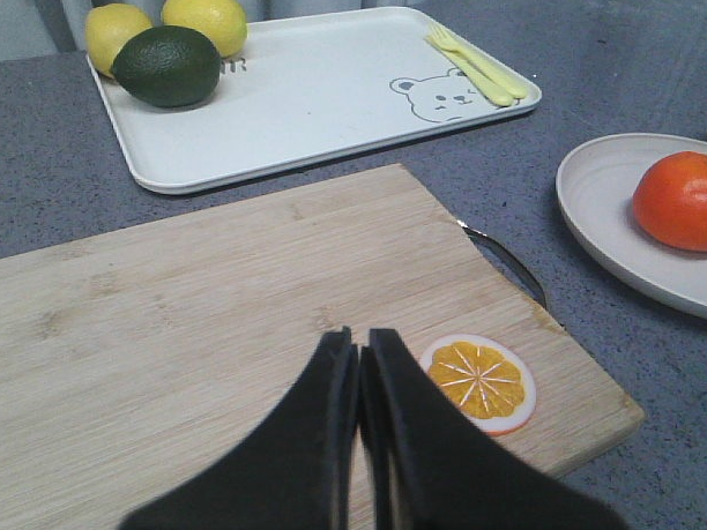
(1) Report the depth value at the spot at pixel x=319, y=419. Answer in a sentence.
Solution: It's about 84 mm away.
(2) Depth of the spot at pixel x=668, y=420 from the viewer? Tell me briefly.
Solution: Looks like 298 mm.
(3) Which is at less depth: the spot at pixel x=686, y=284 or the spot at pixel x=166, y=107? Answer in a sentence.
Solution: That's the spot at pixel x=686, y=284.
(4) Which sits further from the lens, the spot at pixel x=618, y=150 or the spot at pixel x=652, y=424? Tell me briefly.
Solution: the spot at pixel x=618, y=150
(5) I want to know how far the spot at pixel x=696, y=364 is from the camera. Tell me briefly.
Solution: Roughly 326 mm from the viewpoint.
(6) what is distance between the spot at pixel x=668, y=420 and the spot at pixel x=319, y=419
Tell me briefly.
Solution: Best guess: 278 mm.
